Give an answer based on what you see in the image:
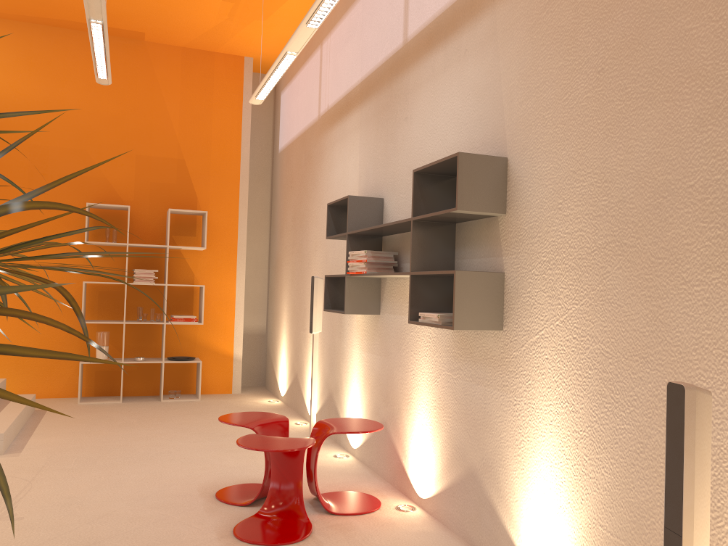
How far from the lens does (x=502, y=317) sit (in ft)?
9.56

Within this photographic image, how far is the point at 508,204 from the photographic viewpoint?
2.91 meters

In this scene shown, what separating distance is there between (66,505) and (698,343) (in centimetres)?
324

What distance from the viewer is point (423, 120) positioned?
381cm

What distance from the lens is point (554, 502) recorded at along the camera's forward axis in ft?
8.28

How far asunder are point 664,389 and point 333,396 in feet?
11.4

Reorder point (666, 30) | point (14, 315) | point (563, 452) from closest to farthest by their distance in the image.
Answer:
point (14, 315), point (666, 30), point (563, 452)

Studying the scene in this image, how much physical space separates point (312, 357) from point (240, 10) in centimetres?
345

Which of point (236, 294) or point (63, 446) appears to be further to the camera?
point (236, 294)

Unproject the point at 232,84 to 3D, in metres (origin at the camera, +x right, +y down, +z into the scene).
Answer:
(-1.50, -2.14, 7.32)

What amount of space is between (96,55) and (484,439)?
369 centimetres

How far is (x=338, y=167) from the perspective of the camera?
5322 millimetres

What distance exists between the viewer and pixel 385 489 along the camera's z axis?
3.94 m

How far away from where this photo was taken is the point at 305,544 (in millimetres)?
3056

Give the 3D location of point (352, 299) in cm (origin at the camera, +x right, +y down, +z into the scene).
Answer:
(-8, 18, 427)

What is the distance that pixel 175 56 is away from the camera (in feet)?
23.3

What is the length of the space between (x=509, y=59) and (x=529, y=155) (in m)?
0.51

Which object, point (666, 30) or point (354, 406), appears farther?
point (354, 406)

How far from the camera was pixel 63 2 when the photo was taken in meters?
6.11

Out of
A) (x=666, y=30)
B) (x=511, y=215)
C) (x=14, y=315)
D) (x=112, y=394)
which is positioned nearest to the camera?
(x=14, y=315)

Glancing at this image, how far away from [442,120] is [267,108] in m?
4.84

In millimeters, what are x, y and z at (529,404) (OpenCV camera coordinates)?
(697, 552, 2701)

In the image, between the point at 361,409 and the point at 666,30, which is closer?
the point at 666,30
